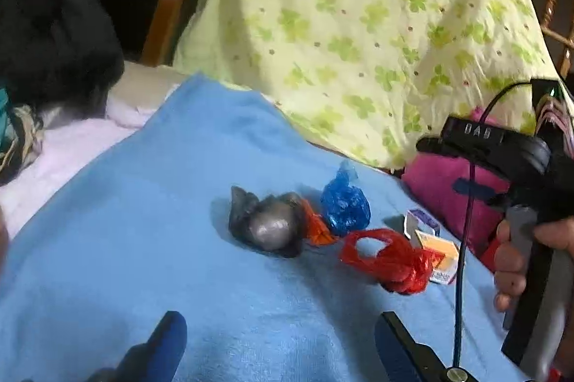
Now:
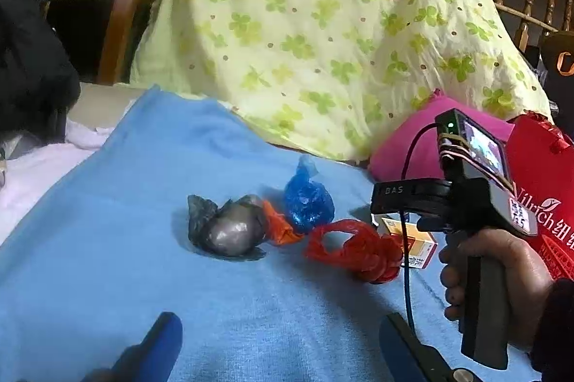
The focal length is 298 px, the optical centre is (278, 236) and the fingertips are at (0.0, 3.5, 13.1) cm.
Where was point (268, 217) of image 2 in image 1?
[307, 216]
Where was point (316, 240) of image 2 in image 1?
[351, 245]
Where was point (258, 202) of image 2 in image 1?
[298, 201]
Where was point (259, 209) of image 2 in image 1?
[299, 207]
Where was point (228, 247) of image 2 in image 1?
[266, 242]
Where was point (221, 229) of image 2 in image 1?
[262, 224]
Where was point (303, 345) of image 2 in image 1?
[330, 346]
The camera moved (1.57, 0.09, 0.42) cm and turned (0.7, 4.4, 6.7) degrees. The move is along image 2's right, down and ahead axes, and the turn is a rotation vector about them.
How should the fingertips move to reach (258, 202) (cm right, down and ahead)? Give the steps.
Same point in image 1: (298, 201)
Lens distortion: small
Corrected for the turn = (298, 201) rotated by (-0.7, -4.4, -6.7) degrees = (271, 204)
Disparity in x = 271 - 258 = 13 px
Pixels from centre = 271 - 278 = -7 px
Depth = (focal length × move right - pixels from centre × move ahead) / disparity = (298 × 1.57 - (-7) × 0.42) / 13 = (467.86 - (-2.94)) / 13 = 470.8 / 13 = 36.2 cm
Right of the camera = (x - centre x) × depth / focal length = (258 - 278) × 36.2 / 298 = -2.4 cm
Down from the camera = (y - centre y) × depth / focal length = (202 - 236) × 36.2 / 298 = -4.1 cm
From the fingertips = (right, down, depth) - fingertips = (-2.4, -4.1, 36.2) - (0.0, 3.5, 13.1) = (-2.4, -7.6, 23.1) cm
Between the fingers? no
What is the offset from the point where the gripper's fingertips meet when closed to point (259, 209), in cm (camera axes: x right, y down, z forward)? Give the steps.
Same point in image 1: (299, 207)
Lens distortion: small
Corrected for the turn = (299, 207) rotated by (-0.7, -4.4, -6.7) degrees = (273, 210)
Disparity in x = 273 - 259 = 14 px
Pixels from centre = 273 - 278 = -5 px
Depth = (focal length × move right - pixels from centre × move ahead) / disparity = (298 × 1.57 - (-5) × 0.42) / 14 = (467.86 - (-2.1)) / 14 = 469.96 / 14 = 33.6 cm
Right of the camera = (x - centre x) × depth / focal length = (259 - 278) × 33.6 / 298 = -2.1 cm
Down from the camera = (y - centre y) × depth / focal length = (209 - 236) × 33.6 / 298 = -3.0 cm
From the fingertips = (right, down, depth) - fingertips = (-2.1, -3.0, 33.6) - (0.0, 3.5, 13.1) = (-2.1, -6.5, 20.5) cm
Between the fingers? no
